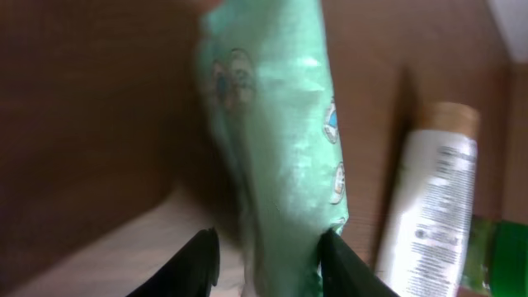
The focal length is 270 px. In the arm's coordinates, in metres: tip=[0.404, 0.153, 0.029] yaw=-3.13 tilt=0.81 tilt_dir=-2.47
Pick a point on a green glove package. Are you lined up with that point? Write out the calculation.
Green glove package: at (265, 77)
Spot straight below the gripper: (261, 246)
Error right in the picture ~ -0.010 m
Error up in the picture ~ 0.055 m
Picture right, in the arm's axes = (cos(yaw), sin(yaw)) = (cos(-3.13), sin(-3.13)) = (-1.000, -0.012)
Picture up, in the arm's axes = (-sin(yaw), cos(yaw)) = (0.012, -1.000)
Move = error right * picture right + error up * picture up = -0.010 * (-1.000, -0.012) + 0.055 * (0.012, -1.000) = (0.011, -0.055) m
New position = tip + move = (0.404, 0.153) + (0.011, -0.055) = (0.415, 0.098) m
Distance to move = sqrt(0.011**2 + (-0.055)**2) = 0.056 m
Lined up (within 0.02 m)? 0.056 >= 0.02, so no
